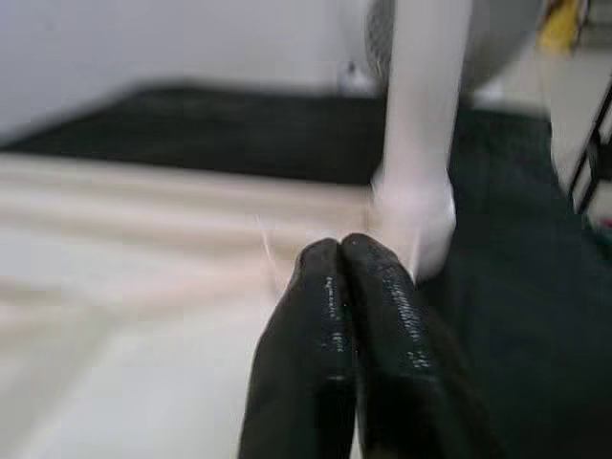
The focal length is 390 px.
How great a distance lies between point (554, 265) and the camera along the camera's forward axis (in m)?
0.216

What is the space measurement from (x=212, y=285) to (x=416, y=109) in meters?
0.137

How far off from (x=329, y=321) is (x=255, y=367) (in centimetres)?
1.5

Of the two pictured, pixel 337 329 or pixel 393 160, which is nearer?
pixel 337 329

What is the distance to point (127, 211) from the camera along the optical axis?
0.260m

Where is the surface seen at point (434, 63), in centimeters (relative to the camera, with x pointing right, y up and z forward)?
(5.8, 7.7, 18.0)

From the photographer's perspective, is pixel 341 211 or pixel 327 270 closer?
pixel 327 270

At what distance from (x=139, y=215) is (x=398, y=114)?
0.174 metres

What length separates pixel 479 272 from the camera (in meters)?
0.218

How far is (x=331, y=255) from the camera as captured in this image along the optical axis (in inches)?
3.26

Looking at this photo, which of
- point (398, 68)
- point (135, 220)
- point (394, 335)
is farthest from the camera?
point (135, 220)

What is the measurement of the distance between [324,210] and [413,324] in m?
0.178

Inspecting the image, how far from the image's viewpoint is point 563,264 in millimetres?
216

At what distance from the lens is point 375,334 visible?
0.061 m

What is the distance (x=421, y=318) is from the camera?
6.2cm

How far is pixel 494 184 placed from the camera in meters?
0.278

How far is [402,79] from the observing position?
18.7 centimetres

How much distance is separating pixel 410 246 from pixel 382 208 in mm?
26

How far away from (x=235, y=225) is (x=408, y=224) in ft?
0.331

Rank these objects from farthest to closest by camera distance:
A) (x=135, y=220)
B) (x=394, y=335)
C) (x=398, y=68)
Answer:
(x=135, y=220) > (x=398, y=68) > (x=394, y=335)

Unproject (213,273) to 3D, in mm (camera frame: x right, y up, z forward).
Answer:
(-52, -24, 212)

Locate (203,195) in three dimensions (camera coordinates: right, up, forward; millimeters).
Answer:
(-71, 23, 261)

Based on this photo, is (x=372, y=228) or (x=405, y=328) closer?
(x=405, y=328)
